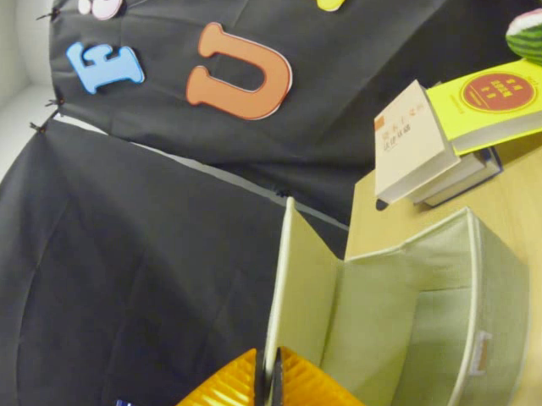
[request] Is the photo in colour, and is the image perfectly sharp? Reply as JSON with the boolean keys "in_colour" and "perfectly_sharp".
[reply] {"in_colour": true, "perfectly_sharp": false}
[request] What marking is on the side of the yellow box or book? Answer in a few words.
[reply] A red circle with writing
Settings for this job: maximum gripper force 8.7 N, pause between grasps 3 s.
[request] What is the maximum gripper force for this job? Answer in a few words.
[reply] 8.7 N
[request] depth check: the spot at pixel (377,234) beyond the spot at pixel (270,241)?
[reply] no
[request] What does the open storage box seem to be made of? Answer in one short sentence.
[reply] It seems to be made of pale green fabric.
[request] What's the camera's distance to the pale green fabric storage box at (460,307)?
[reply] 11.5 inches
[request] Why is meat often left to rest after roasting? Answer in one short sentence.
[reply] Resting helps the meat keep more of its juices when it is cut.
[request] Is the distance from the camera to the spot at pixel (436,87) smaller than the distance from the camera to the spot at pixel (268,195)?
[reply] yes
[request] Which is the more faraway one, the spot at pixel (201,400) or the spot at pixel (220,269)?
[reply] the spot at pixel (220,269)
